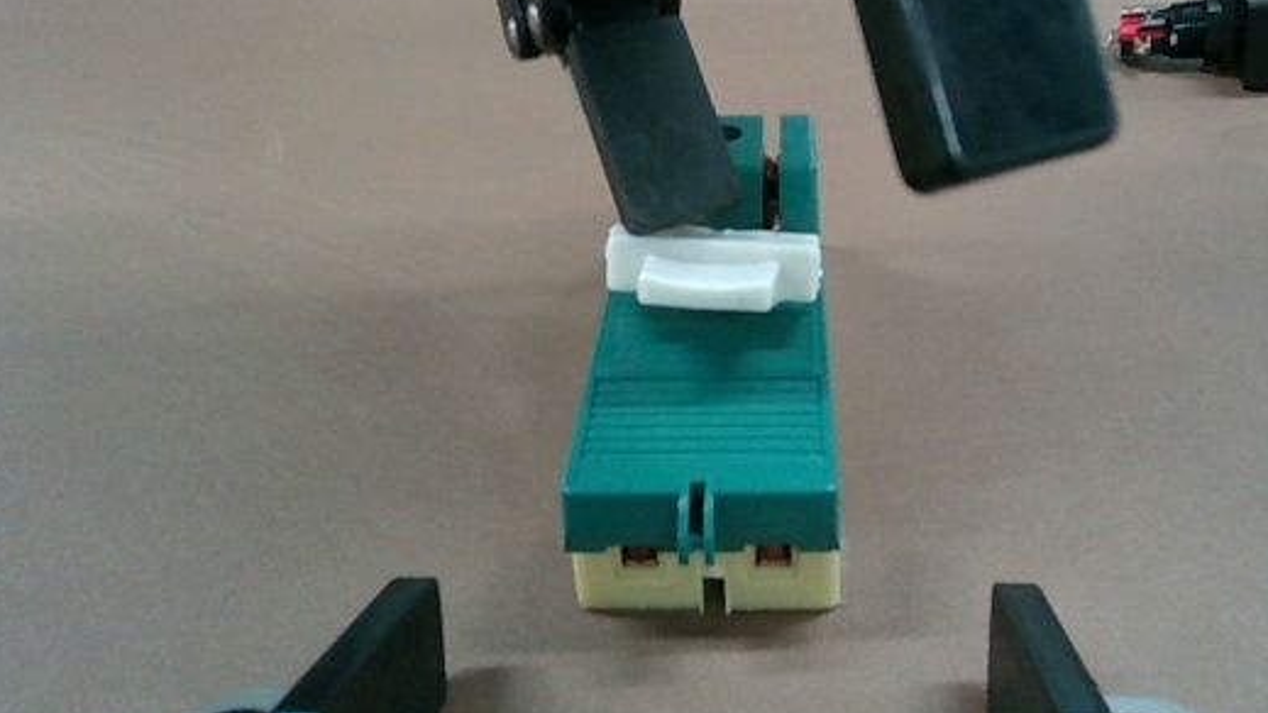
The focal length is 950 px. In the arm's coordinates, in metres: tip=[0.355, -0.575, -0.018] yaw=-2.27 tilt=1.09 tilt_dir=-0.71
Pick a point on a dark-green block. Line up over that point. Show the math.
Dark-green block: at (707, 423)
Spot straight below the gripper: (715, 641)
Error right in the picture ≈ 0.000 m
Error up in the picture ≈ 0.013 m
Picture right, in the arm's axes = (cos(yaw), sin(yaw)) = (cos(-2.27), sin(-2.27)) = (-0.644, -0.765)
Picture up, in the arm's axes = (-sin(yaw), cos(yaw)) = (0.765, -0.644)
Move = error right × picture right + error up × picture up = 0.000 × (-0.644, -0.765) + 0.013 × (0.765, -0.644) = (0.010, -0.008) m
Goal = tip + move = (0.355, -0.575) + (0.010, -0.008) = (0.365, -0.583) m
Length of the move = √(0.010² + (-0.008)²) = 0.013 m
Lined up before moving (within 0.02 m)? 0.013 < 0.02, so yes
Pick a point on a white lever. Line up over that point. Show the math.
White lever: at (712, 267)
Spot straight below the gripper: (715, 641)
Error right in the picture ≈ 0.000 m
Error up in the picture ≈ 0.038 m
Picture right, in the arm's axes = (cos(yaw), sin(yaw)) = (cos(-2.27), sin(-2.27)) = (-0.644, -0.765)
Picture up, in the arm's axes = (-sin(yaw), cos(yaw)) = (0.765, -0.644)
Move = error right × picture right + error up × picture up = 0.000 × (-0.644, -0.765) + 0.038 × (0.765, -0.644) = (0.029, -0.024) m
Goal = tip + move = (0.355, -0.575) + (0.029, -0.024) = (0.384, -0.599) m
Length of the move = √(0.029² + (-0.024)²) = 0.038 m
Lined up before moving (within 0.02 m)? 0.038 ≥ 0.02, so no
